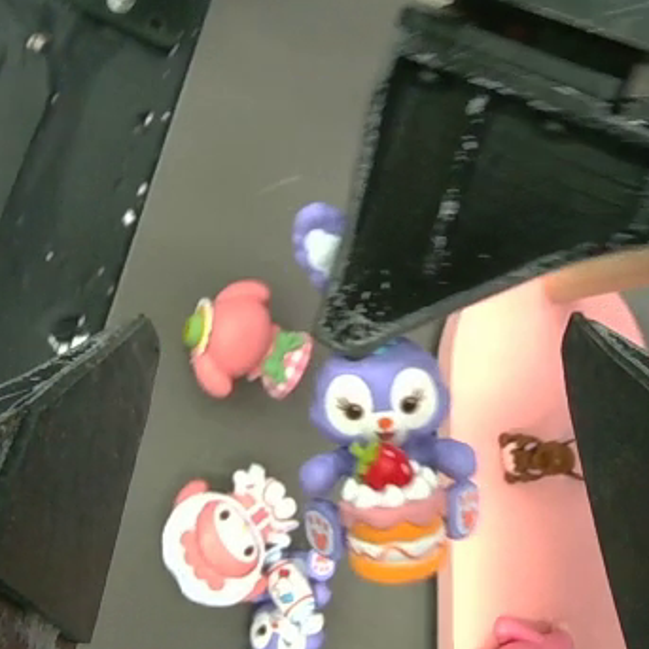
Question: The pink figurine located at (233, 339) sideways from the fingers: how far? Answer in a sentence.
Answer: It comes to 0.066 m to the left.

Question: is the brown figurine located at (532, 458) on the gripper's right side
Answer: Yes.

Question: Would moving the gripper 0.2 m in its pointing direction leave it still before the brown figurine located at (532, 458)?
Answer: No.

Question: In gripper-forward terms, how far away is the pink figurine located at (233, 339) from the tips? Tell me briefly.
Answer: About 0.113 m, forward only.

